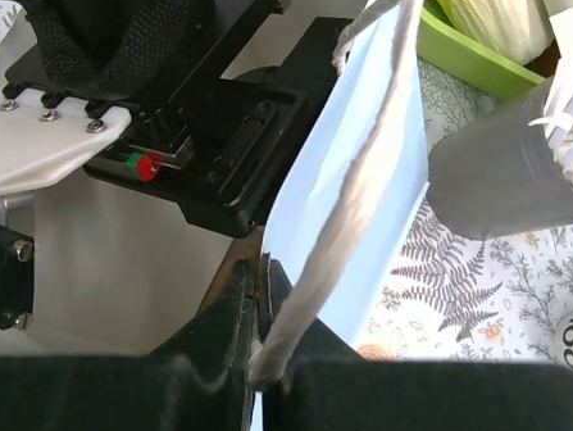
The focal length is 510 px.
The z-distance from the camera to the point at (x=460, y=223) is 44.9 centimetres.
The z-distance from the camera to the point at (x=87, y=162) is 15.6 centimetres.
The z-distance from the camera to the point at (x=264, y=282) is 12.3 centimetres.
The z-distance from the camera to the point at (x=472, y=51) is 41.0 centimetres.
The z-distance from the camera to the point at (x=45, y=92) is 15.9 centimetres.
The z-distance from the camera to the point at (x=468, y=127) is 42.7 centimetres.
